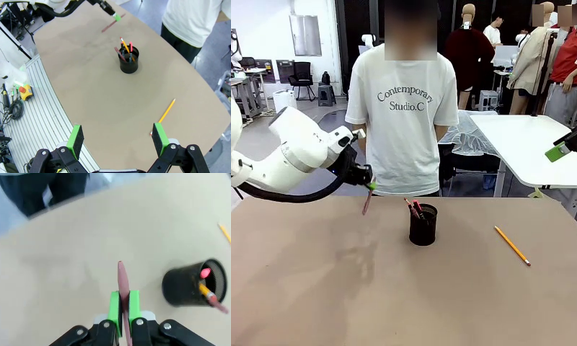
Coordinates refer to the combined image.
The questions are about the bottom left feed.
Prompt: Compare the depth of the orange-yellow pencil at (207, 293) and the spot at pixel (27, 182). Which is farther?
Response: The spot at pixel (27, 182).

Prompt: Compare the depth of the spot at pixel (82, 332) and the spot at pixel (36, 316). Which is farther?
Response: The spot at pixel (36, 316).

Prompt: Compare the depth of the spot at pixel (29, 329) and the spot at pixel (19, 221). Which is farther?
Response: The spot at pixel (19, 221).

